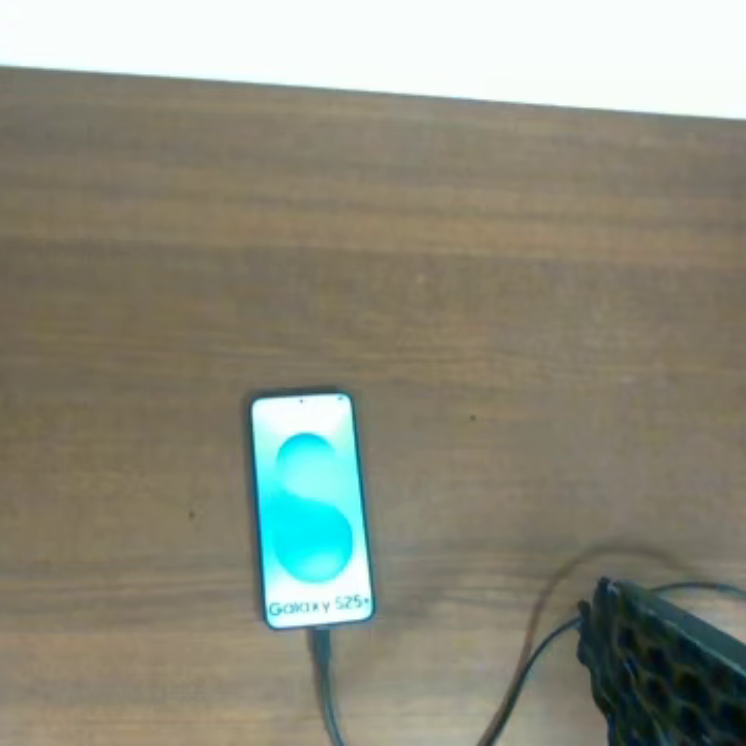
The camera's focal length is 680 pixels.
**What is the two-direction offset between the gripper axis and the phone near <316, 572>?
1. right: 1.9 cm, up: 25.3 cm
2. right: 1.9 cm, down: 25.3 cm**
2.

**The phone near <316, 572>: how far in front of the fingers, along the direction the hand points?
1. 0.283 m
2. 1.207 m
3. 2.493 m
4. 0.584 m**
1.

